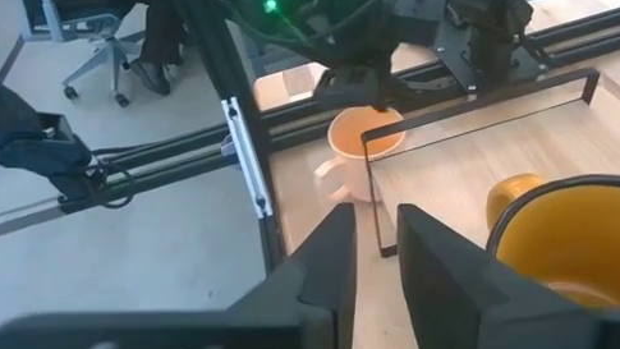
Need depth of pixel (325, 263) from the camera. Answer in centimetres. 7.2 centimetres.
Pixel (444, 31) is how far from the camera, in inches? 27.0 inches.
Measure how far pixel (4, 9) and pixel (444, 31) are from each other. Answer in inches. 156.8 inches.
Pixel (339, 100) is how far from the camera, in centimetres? 38.1 centimetres.
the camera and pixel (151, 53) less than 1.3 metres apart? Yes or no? No.
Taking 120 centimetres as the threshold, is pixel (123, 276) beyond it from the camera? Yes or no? Yes.
